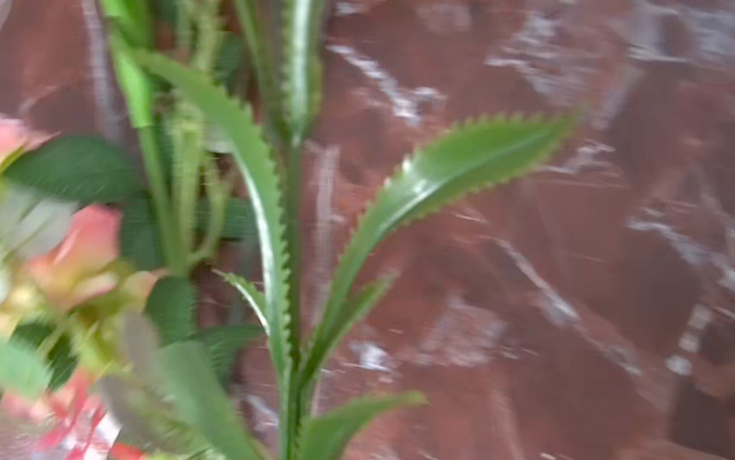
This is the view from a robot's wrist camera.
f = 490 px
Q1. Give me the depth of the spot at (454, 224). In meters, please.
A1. Around 0.229 meters.

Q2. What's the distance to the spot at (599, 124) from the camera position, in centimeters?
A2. Around 23.9 centimeters.

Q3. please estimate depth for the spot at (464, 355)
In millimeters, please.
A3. Around 219 millimeters.

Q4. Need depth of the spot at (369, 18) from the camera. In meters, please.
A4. Around 0.247 meters.

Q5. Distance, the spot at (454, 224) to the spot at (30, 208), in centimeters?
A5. Around 17.5 centimeters.

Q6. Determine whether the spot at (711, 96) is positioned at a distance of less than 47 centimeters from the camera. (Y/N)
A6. Y.

